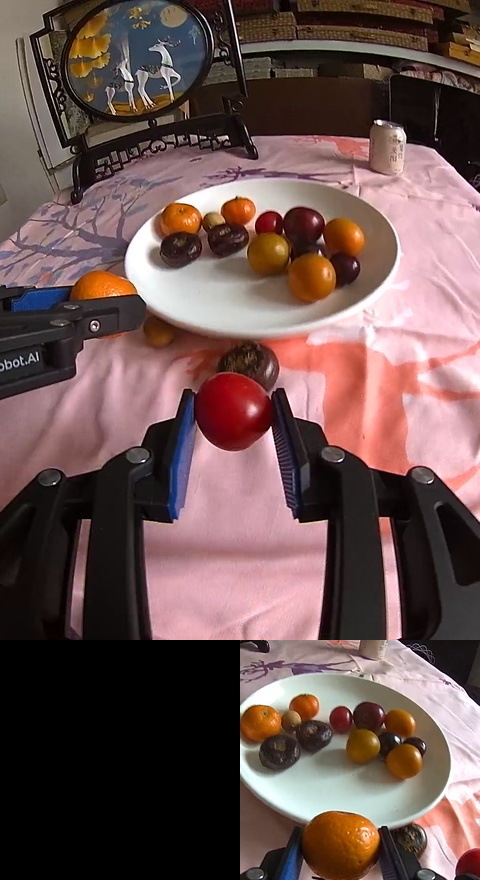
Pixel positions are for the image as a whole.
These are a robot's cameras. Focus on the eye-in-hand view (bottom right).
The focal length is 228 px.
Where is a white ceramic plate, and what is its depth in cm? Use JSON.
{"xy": [340, 794], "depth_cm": 22.2}
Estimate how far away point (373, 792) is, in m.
0.230
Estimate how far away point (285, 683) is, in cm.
29.6
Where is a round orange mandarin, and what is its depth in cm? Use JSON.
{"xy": [341, 846], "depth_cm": 9.9}
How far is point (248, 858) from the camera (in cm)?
17.2
